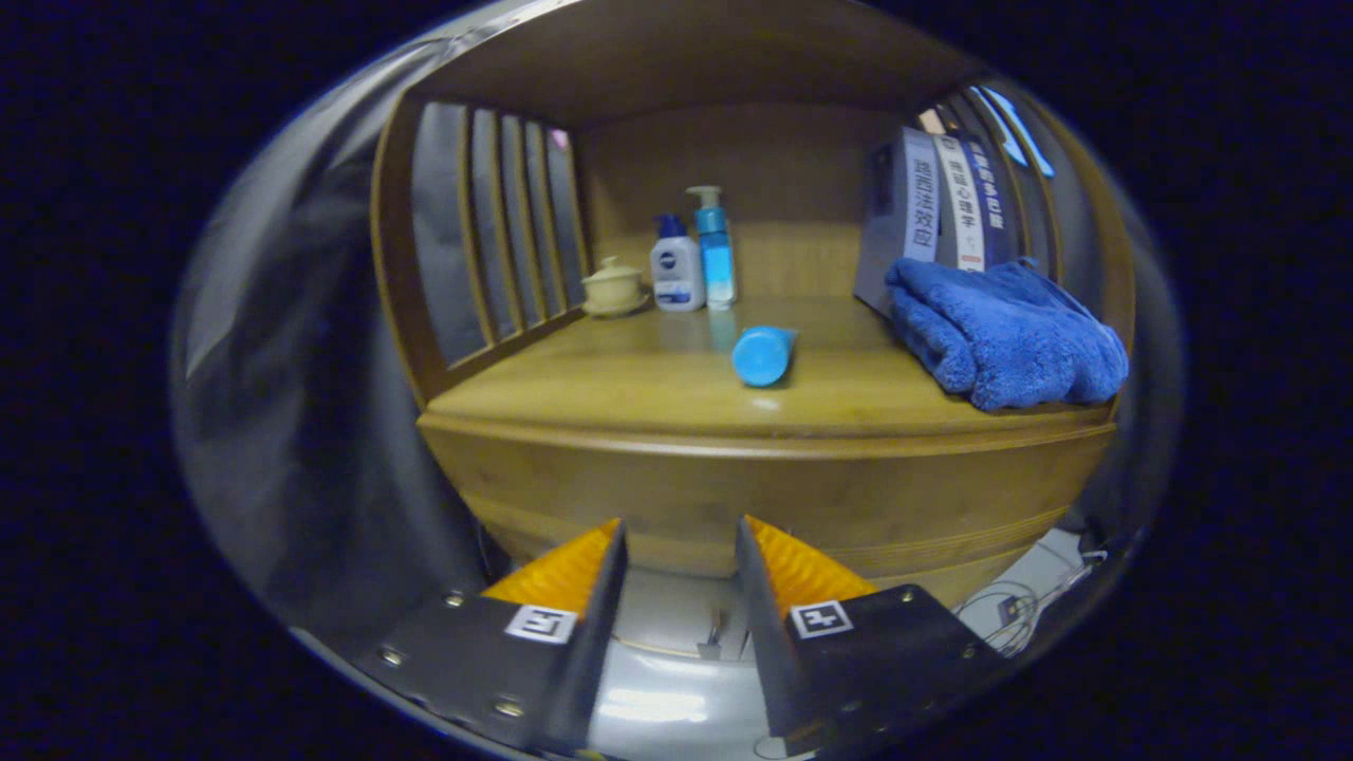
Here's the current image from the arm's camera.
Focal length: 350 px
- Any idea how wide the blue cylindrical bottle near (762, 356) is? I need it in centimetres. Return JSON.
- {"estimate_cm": 3.3}
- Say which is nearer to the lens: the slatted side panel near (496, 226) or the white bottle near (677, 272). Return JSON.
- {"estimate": "slatted side panel"}
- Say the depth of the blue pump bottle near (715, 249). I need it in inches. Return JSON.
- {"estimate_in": 14.7}
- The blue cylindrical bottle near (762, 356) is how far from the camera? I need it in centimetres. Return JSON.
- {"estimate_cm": 18.5}
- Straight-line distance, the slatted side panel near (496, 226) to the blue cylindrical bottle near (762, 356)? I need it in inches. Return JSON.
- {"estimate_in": 12.7}
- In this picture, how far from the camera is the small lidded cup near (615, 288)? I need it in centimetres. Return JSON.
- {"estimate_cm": 39.6}
